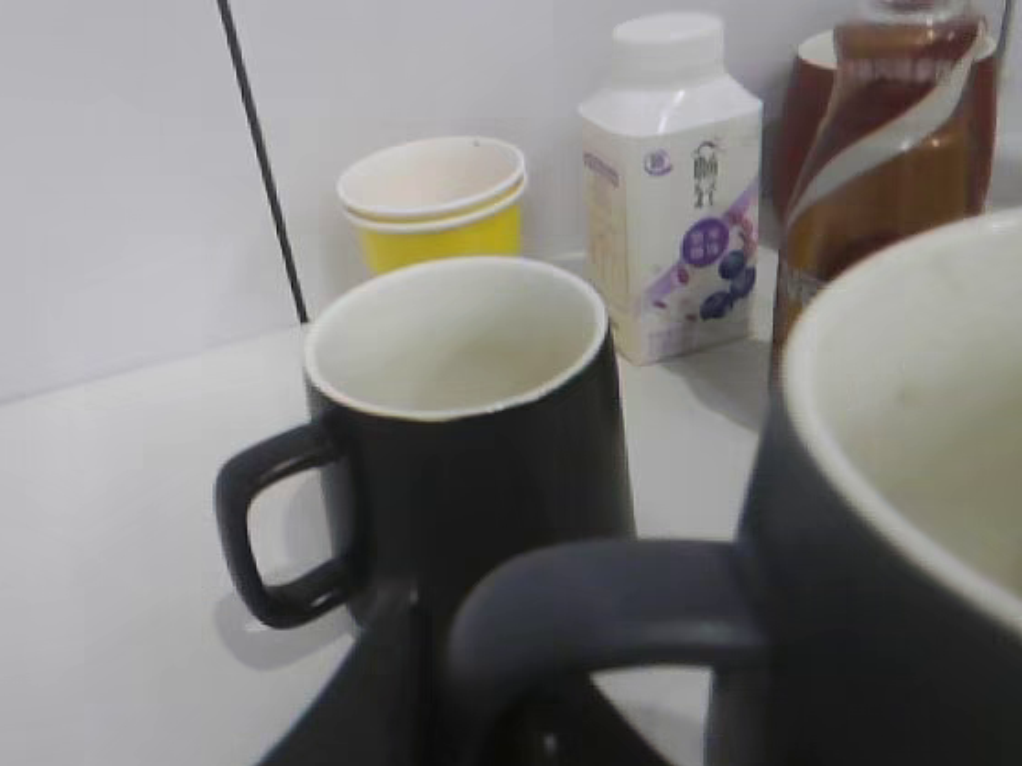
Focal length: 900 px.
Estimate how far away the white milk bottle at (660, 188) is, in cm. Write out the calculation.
Physical size ≈ 6.5 cm
Edge pixels: (585, 188), (759, 188)
Size in the image = 759 − 585 = 174 px
Distance = focal length × physical size ÷ size in the image = 900 × 6.5 ÷ 174 = 33.6 cm
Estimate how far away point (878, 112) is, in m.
0.252
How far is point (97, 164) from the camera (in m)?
0.370
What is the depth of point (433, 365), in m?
0.275
